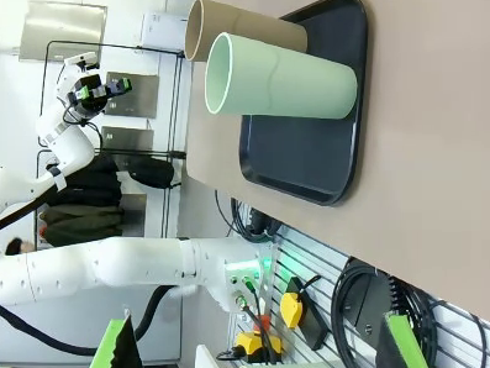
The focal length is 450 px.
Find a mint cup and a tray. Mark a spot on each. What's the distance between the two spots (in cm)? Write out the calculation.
Mint cup: at (253, 78), depth ≈ 43.4 cm
Tray: at (303, 158), depth ≈ 61.0 cm
Difference in the image plane ≈ 9.5 cm
Depth difference = 61.0 - 43.4 = 17.6 cm
Distance = √(difference in the image plane² + depth difference²) = √(9.5² + 17.6²) = 20.0 cm
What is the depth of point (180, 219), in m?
4.560
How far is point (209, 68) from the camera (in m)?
0.501
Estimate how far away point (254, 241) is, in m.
1.021
